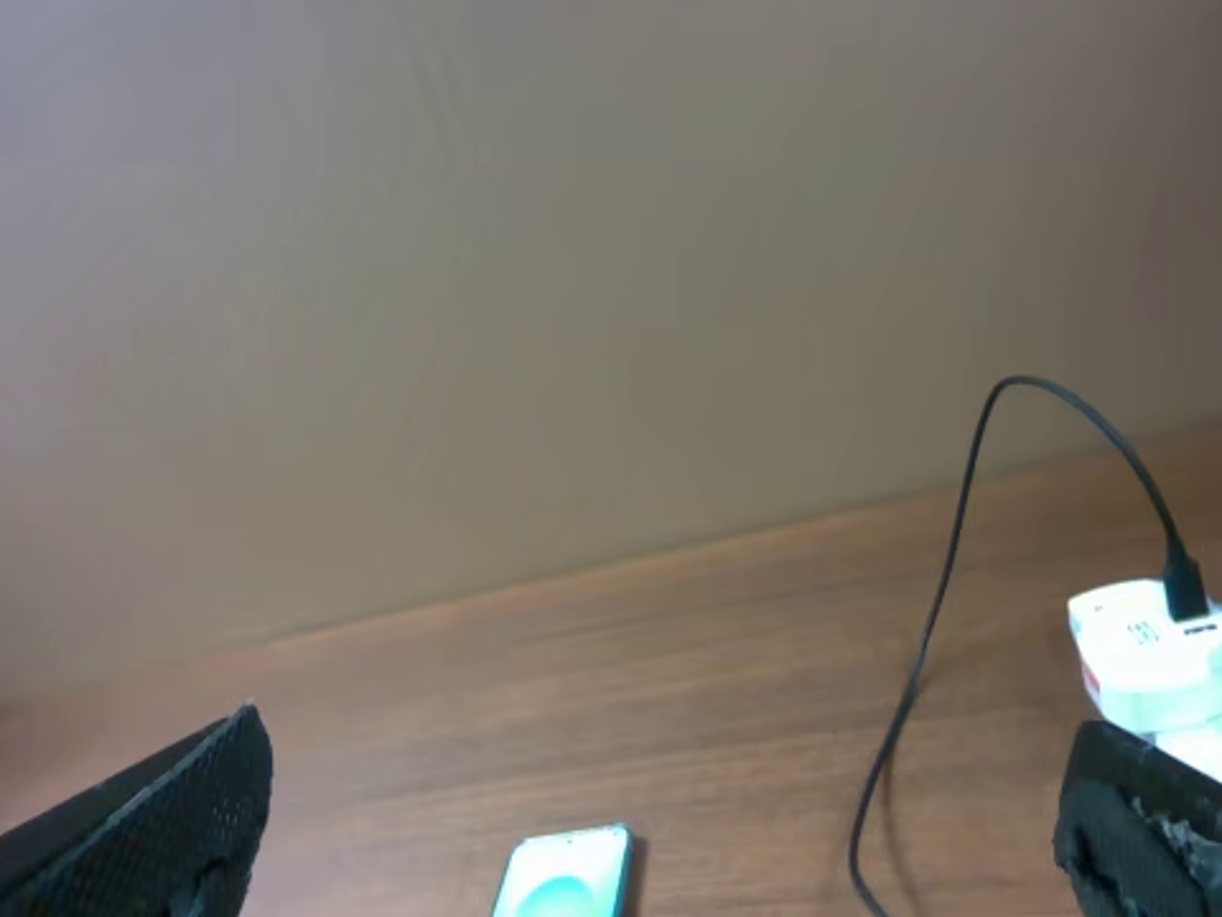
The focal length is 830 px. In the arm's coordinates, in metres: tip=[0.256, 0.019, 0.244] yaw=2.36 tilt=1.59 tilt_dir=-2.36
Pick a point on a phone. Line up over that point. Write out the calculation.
Phone: at (568, 867)
Going straight down, the gripper lands: below the image
Gap right in the image ≈ -0.136 m
Gap up in the image ≈ 0.223 m
Image right, in the arm's axes = (cos(yaw), sin(yaw)) = (cos(2.36), sin(2.36)) = (-0.710, 0.704)
Image up, in the arm's axes = (-sin(yaw), cos(yaw)) = (-0.704, -0.710)
Move = gap right * image right + gap up * image up = -0.136 * (-0.710, 0.704) + 0.223 * (-0.704, -0.710) = (-0.060, -0.254) m
Goal = tip + move = (0.256, 0.019) + (-0.060, -0.254) = (0.196, -0.235) m
Length of the move = sqrt((-0.060)^2 + (-0.254)^2) = 0.261 m
Lined up before moving (within 0.02 m)? 0.261 >= 0.02, so no
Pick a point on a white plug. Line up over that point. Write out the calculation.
White plug: at (1169, 671)
Going straight down, the gripper lands: below the image
Gap right in the image ≈ 0.149 m
Gap up in the image ≈ 0.202 m
Image right, in the arm's axes = (cos(yaw), sin(yaw)) = (cos(2.36), sin(2.36)) = (-0.710, 0.704)
Image up, in the arm's axes = (-sin(yaw), cos(yaw)) = (-0.704, -0.710)
Move = gap right * image right + gap up * image up = 0.149 * (-0.710, 0.704) + 0.202 * (-0.704, -0.710) = (-0.248, -0.039) m
Goal = tip + move = (0.256, 0.019) + (-0.248, -0.039) = (0.008, -0.020) m
Length of the move = sqrt((-0.248)^2 + (-0.039)^2) = 0.251 m
Lined up before moving (within 0.02 m)? 0.251 >= 0.02, so no
